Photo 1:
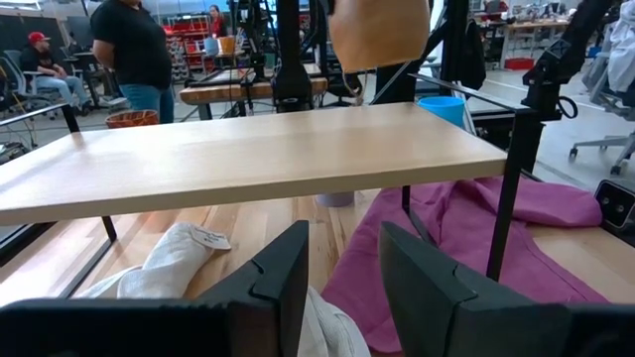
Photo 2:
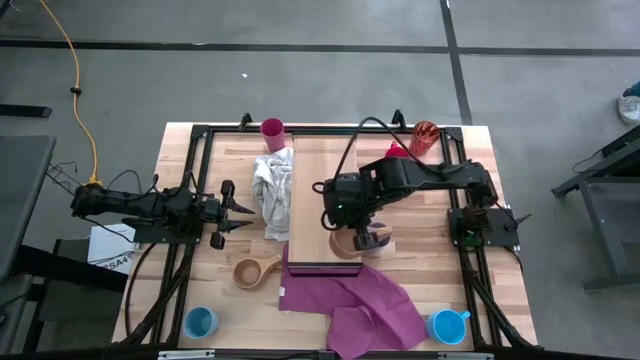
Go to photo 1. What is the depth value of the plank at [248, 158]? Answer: About 25.2 centimetres.
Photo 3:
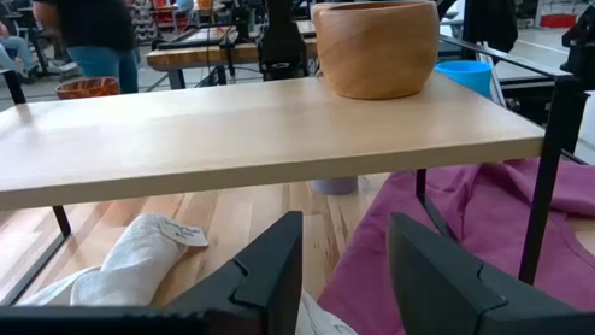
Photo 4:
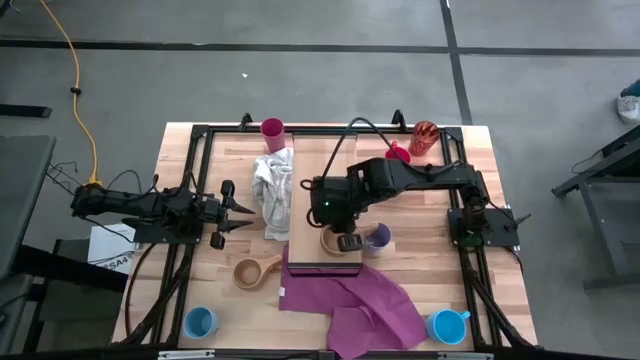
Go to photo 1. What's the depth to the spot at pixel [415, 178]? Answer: About 21.1 centimetres.
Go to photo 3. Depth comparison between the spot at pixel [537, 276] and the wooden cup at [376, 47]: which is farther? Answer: The spot at pixel [537, 276].
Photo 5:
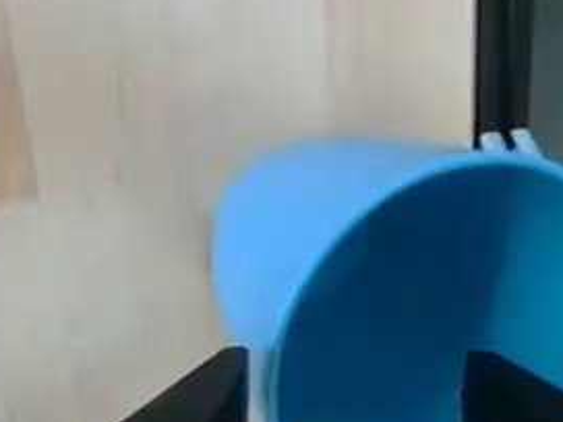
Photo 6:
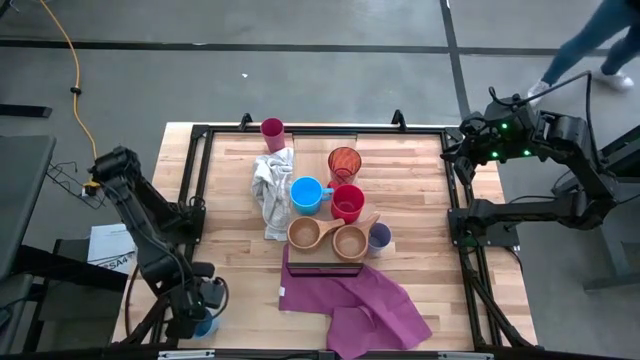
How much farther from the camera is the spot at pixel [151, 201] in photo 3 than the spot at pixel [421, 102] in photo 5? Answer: 25.9 centimetres.
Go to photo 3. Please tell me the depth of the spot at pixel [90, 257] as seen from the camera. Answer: About 39.7 centimetres.
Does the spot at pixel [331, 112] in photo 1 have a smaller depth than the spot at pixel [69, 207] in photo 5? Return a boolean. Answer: False
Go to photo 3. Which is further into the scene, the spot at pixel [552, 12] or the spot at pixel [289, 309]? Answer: The spot at pixel [552, 12].
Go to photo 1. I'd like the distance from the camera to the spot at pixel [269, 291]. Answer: About 6.1 centimetres.
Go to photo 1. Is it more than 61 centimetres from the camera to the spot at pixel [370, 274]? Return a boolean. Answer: False
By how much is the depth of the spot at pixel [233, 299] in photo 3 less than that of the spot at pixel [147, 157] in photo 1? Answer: 20.9 centimetres.
